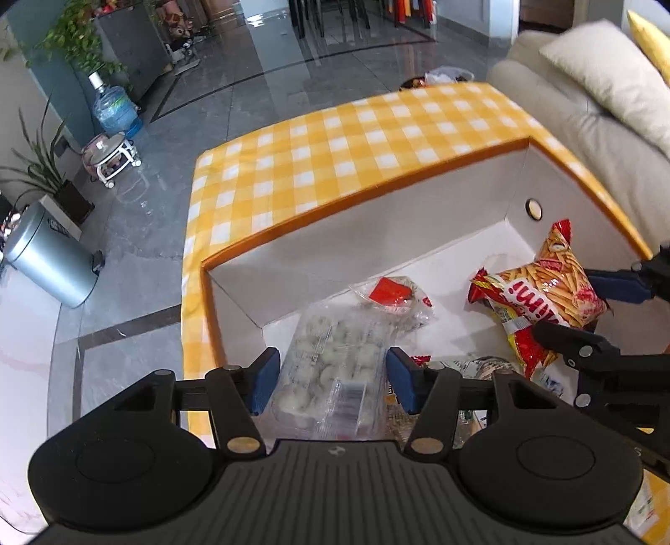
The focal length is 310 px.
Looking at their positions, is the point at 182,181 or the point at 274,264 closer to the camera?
the point at 274,264

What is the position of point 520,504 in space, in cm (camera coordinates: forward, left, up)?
(3.8, -3.3, -4.0)

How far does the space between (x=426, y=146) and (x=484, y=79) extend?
57.26 inches

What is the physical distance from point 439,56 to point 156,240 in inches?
74.10

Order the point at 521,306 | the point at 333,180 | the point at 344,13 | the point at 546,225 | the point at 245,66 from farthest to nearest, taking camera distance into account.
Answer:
the point at 344,13 > the point at 245,66 > the point at 333,180 > the point at 546,225 > the point at 521,306

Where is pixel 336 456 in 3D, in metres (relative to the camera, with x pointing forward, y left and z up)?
(0.057, 0.000, -0.036)

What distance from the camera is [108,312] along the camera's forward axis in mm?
871

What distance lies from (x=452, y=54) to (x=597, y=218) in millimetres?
2001

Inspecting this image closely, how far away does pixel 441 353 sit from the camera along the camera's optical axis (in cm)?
25.2

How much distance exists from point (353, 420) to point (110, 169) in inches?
72.33

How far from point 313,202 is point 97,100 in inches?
82.56

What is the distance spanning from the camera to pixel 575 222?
208mm

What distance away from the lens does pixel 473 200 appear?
25.6 centimetres

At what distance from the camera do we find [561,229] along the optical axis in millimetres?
165

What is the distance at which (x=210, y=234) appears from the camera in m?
0.370

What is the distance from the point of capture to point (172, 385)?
82 mm

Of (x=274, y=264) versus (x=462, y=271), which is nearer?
(x=274, y=264)

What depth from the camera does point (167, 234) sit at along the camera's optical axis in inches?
39.46

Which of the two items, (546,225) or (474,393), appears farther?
(546,225)

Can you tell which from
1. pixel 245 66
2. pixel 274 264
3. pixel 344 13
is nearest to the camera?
pixel 274 264

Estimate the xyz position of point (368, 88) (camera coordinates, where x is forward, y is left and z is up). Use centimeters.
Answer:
(134.5, -15.9, 95.2)

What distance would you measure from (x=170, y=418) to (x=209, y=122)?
1.739 meters

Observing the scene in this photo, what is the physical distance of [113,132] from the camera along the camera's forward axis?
4.941 ft
